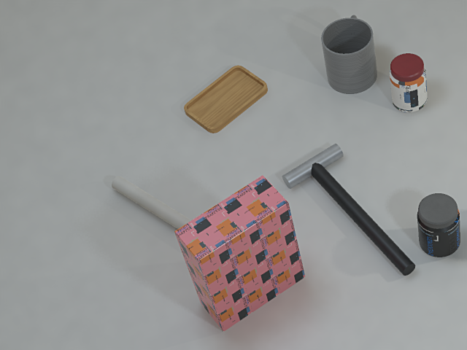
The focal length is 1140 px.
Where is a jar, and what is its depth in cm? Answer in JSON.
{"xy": [438, 225], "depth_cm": 175.7}
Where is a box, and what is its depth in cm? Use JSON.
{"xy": [241, 252], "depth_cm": 170.3}
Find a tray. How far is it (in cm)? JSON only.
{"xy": [225, 98], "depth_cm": 211.5}
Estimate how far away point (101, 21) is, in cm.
230.9
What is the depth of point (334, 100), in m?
2.071
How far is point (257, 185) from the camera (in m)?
1.719
